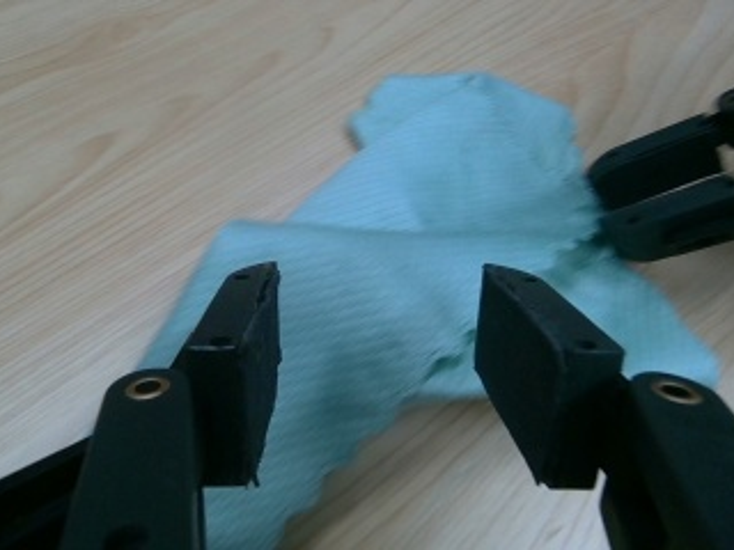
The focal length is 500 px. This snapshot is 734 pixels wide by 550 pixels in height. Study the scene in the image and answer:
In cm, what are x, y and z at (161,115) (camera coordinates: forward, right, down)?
(20.1, -8.6, -6.7)

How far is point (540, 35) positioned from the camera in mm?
254

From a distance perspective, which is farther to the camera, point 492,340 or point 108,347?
point 108,347

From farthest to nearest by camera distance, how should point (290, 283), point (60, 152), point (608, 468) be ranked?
1. point (60, 152)
2. point (290, 283)
3. point (608, 468)

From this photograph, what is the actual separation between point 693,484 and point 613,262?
0.460ft

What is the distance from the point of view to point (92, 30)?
22.4cm

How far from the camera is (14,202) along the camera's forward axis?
17.3 cm

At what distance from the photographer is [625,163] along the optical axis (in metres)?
0.176

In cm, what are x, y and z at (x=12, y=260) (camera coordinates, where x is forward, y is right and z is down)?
(16.2, -12.3, -0.5)

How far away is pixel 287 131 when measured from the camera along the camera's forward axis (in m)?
0.204

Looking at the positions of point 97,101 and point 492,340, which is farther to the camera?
point 97,101

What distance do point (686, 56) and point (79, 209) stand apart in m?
0.289

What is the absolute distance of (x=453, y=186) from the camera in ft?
0.618

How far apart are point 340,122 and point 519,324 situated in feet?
0.491

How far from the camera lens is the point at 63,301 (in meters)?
0.157

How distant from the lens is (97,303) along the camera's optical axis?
0.158 metres
